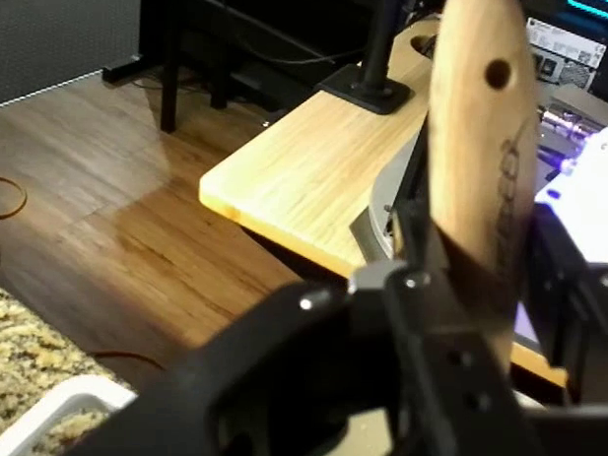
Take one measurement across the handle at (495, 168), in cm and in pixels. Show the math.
Physical size ≈ 2.2 cm
Edge pixels: (429, 168), (535, 168)
Apparent size = 535 - 429 = 106 px
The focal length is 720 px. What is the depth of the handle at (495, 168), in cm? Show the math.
Distance = focal length × physical size / apparent size = 720 × 2.2 / 106 = 14.9 cm
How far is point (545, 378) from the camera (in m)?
0.538
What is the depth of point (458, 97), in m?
0.144
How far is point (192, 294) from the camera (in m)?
1.718
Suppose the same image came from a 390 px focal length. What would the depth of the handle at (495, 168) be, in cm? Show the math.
Distance = focal length × physical size / apparent size = 390 × 2.2 / 106 = 8.1 cm
